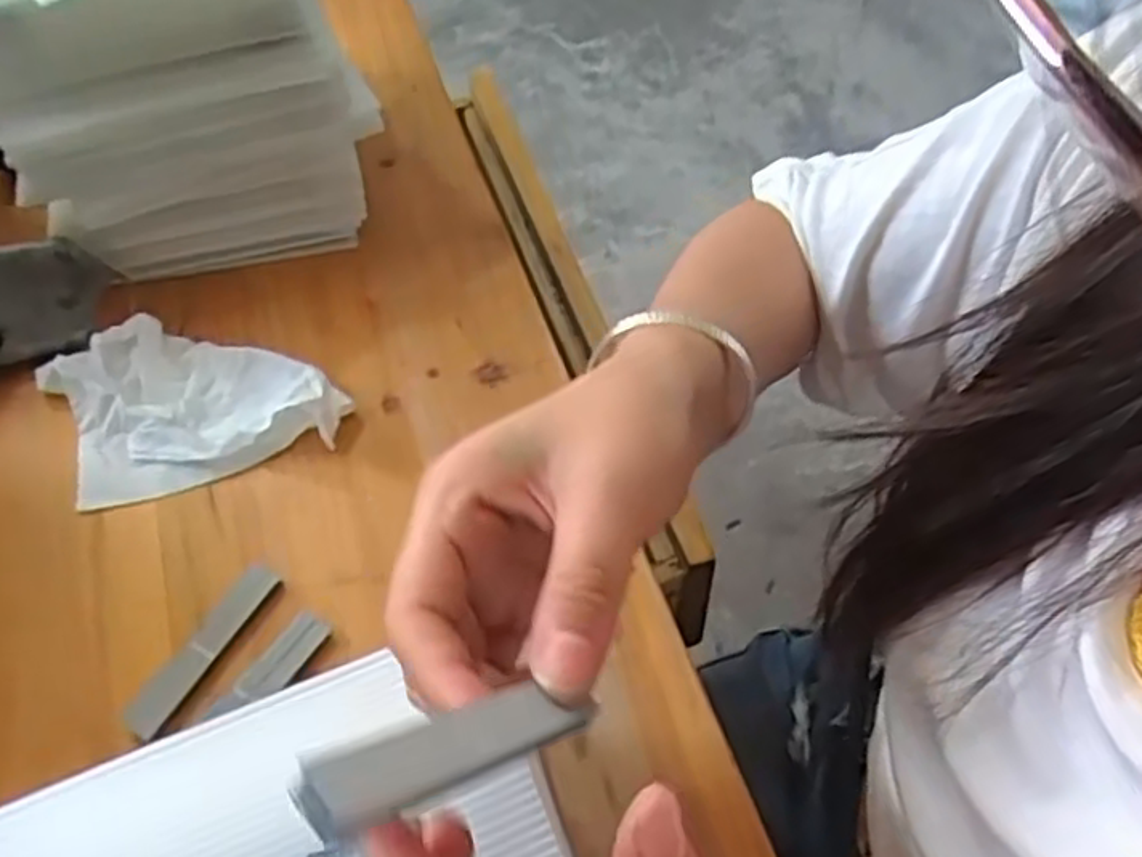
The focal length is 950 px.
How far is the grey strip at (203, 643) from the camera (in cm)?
40.5
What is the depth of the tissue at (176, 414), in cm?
47.4
